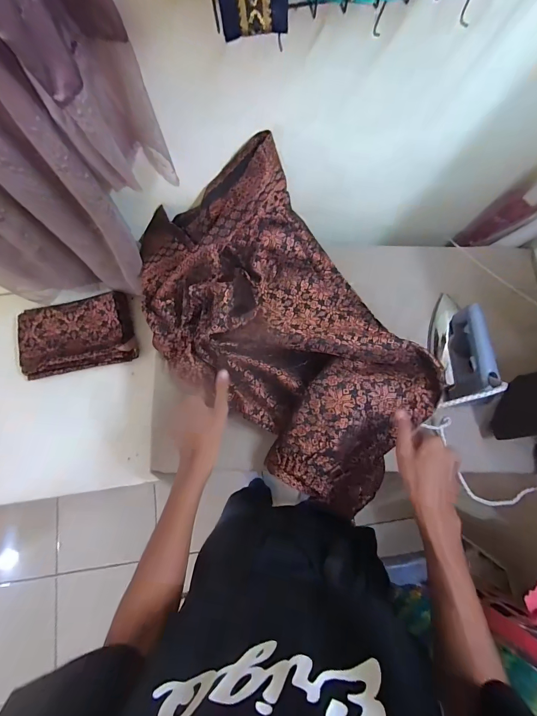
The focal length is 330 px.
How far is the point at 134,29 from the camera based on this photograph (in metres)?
0.36

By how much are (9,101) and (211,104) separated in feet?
0.79

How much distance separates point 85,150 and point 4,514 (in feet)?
6.67

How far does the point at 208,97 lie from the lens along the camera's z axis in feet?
1.50

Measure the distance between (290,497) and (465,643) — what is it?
3.750ft

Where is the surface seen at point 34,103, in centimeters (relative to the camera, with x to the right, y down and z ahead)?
(-26.1, -28.4, 37.1)

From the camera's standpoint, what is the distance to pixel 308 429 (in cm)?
55.7

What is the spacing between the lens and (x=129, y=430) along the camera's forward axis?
831 mm

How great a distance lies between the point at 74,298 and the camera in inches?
33.51

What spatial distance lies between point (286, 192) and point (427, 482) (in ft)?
1.77

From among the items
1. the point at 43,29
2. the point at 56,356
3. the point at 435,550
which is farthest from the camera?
the point at 56,356

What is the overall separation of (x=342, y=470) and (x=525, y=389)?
0.42 m

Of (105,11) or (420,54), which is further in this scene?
(420,54)

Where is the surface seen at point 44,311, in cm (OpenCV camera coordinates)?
(-55.6, -11.4, 82.4)

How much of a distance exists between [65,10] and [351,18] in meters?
0.30

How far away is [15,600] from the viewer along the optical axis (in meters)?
1.49

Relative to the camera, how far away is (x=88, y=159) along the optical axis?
44.8cm

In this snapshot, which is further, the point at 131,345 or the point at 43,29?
the point at 131,345

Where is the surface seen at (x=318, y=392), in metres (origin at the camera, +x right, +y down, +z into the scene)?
(0.087, 0.058, 0.569)

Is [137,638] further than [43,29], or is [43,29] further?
[137,638]

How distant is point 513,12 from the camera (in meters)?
0.40

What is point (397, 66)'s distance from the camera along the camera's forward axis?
0.43 m

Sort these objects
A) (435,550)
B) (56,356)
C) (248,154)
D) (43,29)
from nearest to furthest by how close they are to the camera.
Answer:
(43,29) < (435,550) < (248,154) < (56,356)
